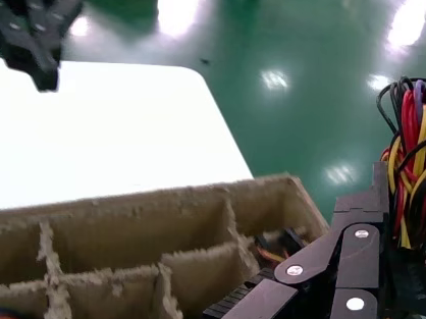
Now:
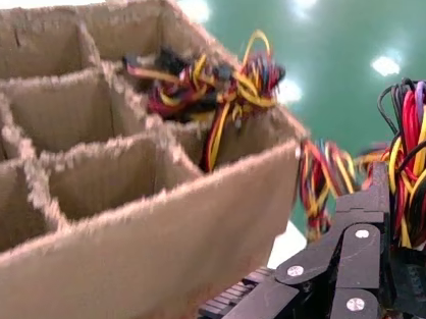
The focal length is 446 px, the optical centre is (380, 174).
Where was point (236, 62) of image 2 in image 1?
hidden
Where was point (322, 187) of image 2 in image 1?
out of view
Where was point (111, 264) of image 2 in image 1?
out of view
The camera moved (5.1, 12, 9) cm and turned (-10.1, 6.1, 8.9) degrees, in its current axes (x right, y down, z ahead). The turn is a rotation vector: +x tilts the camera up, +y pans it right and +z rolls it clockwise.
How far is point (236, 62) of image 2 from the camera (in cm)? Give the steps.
Match in image 1: hidden, so can't triangulate
Depth by eye ≈ 46.0 cm
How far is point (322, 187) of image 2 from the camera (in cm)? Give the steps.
Match in image 1: out of view, so can't triangulate
Depth by eye ≈ 38.0 cm
